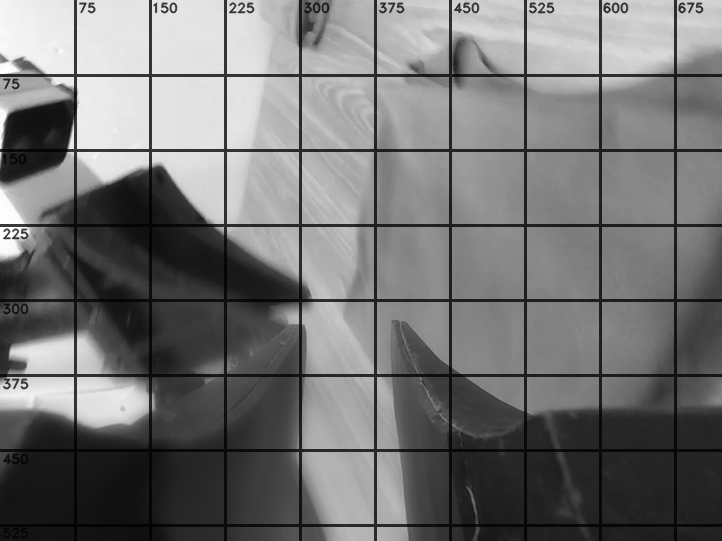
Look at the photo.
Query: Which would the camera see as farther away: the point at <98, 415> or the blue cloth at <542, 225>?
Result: The point at <98, 415>
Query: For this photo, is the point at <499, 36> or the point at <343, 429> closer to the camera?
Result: The point at <499, 36>
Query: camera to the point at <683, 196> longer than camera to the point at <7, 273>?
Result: No
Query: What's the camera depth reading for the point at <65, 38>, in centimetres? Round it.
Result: 56 centimeters
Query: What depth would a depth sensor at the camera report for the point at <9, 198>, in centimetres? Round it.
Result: 22 centimeters
